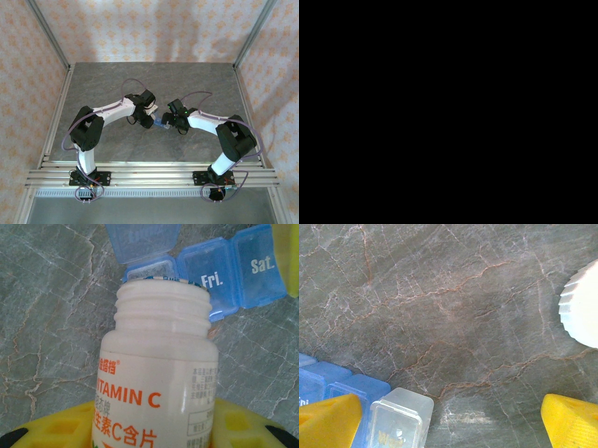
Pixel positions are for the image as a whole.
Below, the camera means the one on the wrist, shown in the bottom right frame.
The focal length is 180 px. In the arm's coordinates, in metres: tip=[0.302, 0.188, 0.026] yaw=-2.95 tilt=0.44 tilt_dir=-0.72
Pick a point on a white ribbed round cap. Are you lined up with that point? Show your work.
White ribbed round cap: at (582, 313)
Where the gripper would land: (456, 393)
Error right in the picture ≈ 0.055 m
Error up in the picture ≈ 0.045 m
Picture right, in the arm's axes = (cos(yaw), sin(yaw)) = (cos(-2.95), sin(-2.95)) = (-0.982, -0.190)
Picture up, in the arm's axes = (-sin(yaw), cos(yaw)) = (0.190, -0.982)
Move = error right · picture right + error up · picture up = 0.055 · (-0.982, -0.190) + 0.045 · (0.190, -0.982) = (-0.045, -0.055) m
Target = tip + move = (0.302, 0.188) + (-0.045, -0.055) = (0.257, 0.133) m
Length of the move = √((-0.045)² + (-0.055)²) = 0.071 m
Lined up (within 0.02 m)? 0.071 ≥ 0.02, so no
